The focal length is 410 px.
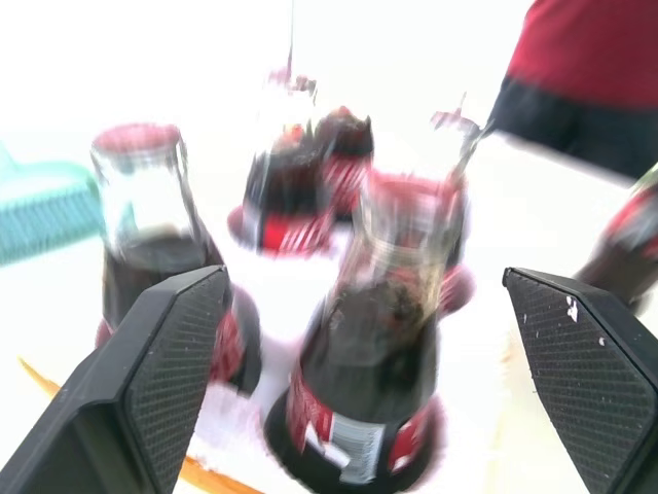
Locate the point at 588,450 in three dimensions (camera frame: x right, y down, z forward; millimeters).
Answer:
(46, 35, 70)

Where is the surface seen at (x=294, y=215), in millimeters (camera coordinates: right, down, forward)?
(-18, -18, 218)

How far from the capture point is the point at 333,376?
12.7cm

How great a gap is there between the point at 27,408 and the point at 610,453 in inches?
10.69

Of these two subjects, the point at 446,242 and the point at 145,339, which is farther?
the point at 446,242

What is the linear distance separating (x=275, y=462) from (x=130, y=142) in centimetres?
11.6

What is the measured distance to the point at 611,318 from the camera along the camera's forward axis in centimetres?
7.0

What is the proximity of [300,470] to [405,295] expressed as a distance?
2.91 inches

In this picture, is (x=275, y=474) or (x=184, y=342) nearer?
(x=184, y=342)

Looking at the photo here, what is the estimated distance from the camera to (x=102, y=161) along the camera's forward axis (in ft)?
0.40

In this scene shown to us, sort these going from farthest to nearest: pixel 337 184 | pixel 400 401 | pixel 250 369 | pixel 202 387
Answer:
pixel 337 184 > pixel 250 369 > pixel 400 401 > pixel 202 387

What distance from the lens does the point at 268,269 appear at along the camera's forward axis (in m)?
0.21

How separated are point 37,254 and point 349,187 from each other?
10.47 inches

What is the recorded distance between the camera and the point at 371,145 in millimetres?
285

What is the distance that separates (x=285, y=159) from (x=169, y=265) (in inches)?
3.48

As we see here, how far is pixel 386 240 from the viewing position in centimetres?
10.7

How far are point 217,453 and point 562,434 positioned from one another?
10.8 cm

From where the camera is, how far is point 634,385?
60 millimetres

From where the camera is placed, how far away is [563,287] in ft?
0.26

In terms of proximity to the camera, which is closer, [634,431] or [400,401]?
[634,431]

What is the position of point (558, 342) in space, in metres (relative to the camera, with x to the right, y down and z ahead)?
(0.046, 0.019, 0.080)

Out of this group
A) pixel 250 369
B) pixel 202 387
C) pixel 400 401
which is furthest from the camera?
pixel 250 369

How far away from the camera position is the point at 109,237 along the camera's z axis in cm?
13.8
